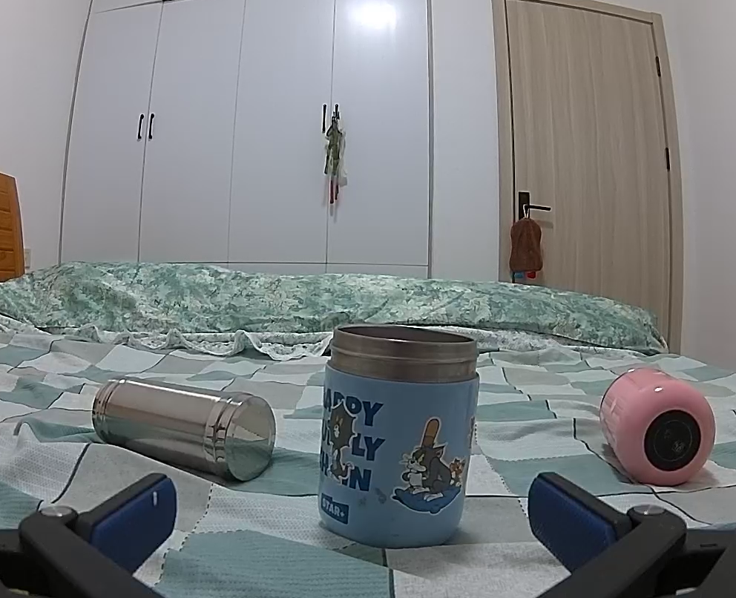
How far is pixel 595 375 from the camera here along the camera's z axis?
34.25 inches

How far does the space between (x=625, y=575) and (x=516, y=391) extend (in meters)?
0.716

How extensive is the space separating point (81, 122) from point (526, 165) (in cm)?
208.5

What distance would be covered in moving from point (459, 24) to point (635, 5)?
967mm

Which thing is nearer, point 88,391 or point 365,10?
point 88,391

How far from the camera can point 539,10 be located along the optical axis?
2.321m

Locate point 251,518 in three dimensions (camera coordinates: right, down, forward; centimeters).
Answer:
(-6.5, 12.1, 28.7)

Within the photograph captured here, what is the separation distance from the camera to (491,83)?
2.328 meters

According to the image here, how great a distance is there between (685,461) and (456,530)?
0.636ft

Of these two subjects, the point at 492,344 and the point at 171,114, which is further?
the point at 171,114

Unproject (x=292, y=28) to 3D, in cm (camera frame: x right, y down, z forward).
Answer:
(-33.8, -124.6, 232.7)

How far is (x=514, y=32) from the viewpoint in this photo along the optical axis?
2.323m

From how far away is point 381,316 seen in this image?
3.748ft

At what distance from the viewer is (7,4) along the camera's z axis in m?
1.667

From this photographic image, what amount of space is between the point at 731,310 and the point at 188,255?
2.342m

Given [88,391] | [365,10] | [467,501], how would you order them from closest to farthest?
[467,501]
[88,391]
[365,10]

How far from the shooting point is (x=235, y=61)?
7.645ft

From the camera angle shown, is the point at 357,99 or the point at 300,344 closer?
the point at 300,344

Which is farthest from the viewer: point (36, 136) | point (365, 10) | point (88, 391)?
point (365, 10)

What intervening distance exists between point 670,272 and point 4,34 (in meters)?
3.081

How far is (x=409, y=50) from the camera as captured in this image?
7.634 ft

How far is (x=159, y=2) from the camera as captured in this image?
91.65 inches

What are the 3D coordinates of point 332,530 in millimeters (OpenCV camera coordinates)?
(-18, 121, 274)
